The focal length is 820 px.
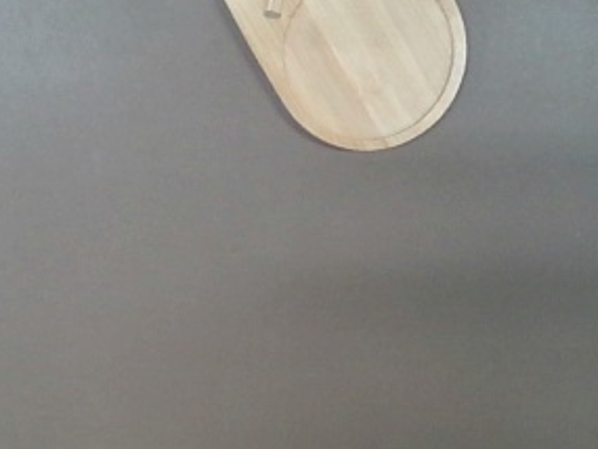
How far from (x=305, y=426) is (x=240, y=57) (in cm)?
28.5

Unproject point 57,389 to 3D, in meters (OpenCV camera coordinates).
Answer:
(-0.186, 0.127, 0.609)

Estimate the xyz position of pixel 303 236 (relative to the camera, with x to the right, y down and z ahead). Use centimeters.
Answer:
(0.2, 0.9, 60.9)

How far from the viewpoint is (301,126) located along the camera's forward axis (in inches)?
23.40

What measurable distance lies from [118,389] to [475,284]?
28.2cm

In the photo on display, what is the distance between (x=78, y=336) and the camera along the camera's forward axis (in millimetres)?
603

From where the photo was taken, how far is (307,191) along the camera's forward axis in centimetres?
60.3

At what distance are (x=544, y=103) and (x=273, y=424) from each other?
31.2 centimetres

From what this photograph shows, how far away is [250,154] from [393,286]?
0.480 ft

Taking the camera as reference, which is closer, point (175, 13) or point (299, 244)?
point (175, 13)

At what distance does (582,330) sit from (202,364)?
0.289 m

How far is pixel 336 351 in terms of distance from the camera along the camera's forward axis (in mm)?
627

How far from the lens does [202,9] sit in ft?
1.877

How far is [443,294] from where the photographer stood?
62.8 centimetres

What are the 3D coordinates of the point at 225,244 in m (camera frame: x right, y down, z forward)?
(-0.055, 0.015, 0.604)

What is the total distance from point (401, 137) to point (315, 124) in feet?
0.204

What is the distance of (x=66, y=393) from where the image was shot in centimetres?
61.0

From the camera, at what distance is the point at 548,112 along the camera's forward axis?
612 millimetres

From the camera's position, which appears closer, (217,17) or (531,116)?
(217,17)

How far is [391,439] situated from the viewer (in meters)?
0.644
